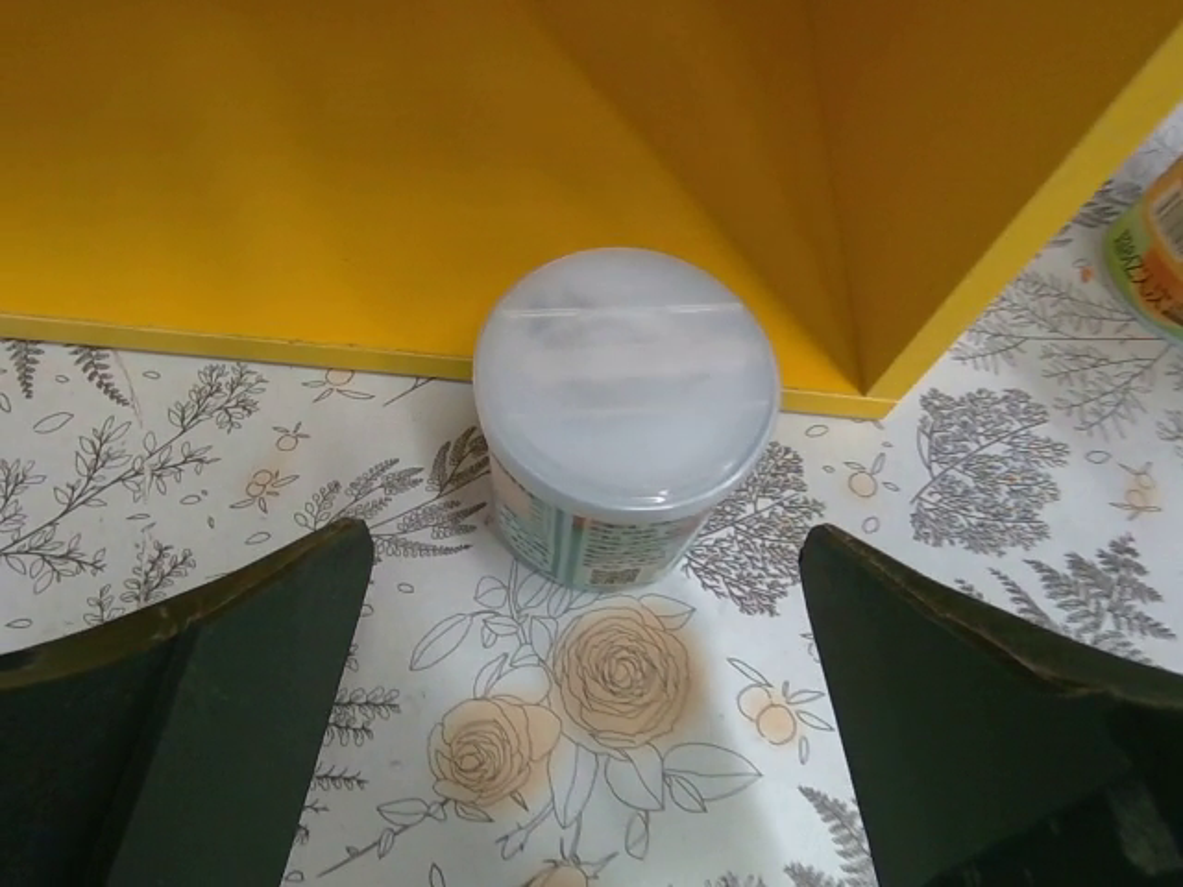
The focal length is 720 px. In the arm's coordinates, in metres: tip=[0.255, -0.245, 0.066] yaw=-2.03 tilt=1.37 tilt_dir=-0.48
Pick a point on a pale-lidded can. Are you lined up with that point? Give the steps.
Pale-lidded can: pixel (625, 418)
Where the gripper would land if lowered straight down: (554, 619)
Gap right in the image ≈ 0.009 m
Gap up in the image ≈ 0.025 m
Image right, in the arm's axes = (cos(yaw), sin(yaw)) = (cos(-2.03), sin(-2.03)) = (-0.443, -0.896)
Image up, in the arm's axes = (-sin(yaw), cos(yaw)) = (0.896, -0.443)
Move = gap right · image right + gap up · image up = 0.009 · (-0.443, -0.896) + 0.025 · (0.896, -0.443) = (0.018, -0.019) m
New position = tip + move = (0.255, -0.245) + (0.018, -0.019) = (0.273, -0.264) m
Distance to move = √(0.018² + (-0.019)²) = 0.026 m
Lined up (within 0.02 m)? 0.026 ≥ 0.02, so no
